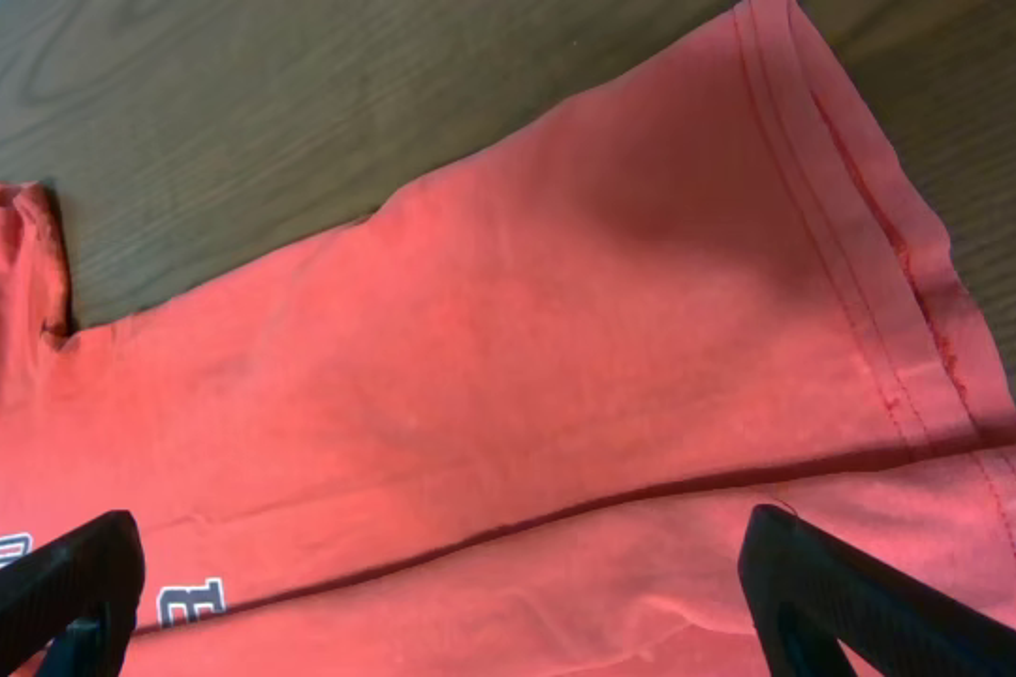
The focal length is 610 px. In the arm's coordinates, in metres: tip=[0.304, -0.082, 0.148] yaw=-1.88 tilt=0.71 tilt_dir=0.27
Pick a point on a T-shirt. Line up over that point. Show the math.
T-shirt: pixel (439, 435)
Where the gripper would land: (612, 482)
Gap right in the picture ≈ -0.075 m
Gap up in the picture ≈ 0.017 m
Picture right, in the arm's axes = (cos(yaw), sin(yaw)) = (cos(-1.88), sin(-1.88)) = (-0.304, -0.953)
Picture up, in the arm's axes = (-sin(yaw), cos(yaw)) = (0.953, -0.304)
Move = gap right * picture right + gap up * picture up = -0.075 * (-0.304, -0.953) + 0.017 * (0.953, -0.304) = (0.039, 0.066) m
Goal = tip + move = (0.304, -0.082) + (0.039, 0.066) = (0.343, -0.016) m
Distance to move = sqrt(0.039^2 + 0.066^2) = 0.077 m
Lined up to begin with (within 0.02 m)? 0.077 >= 0.02, so no
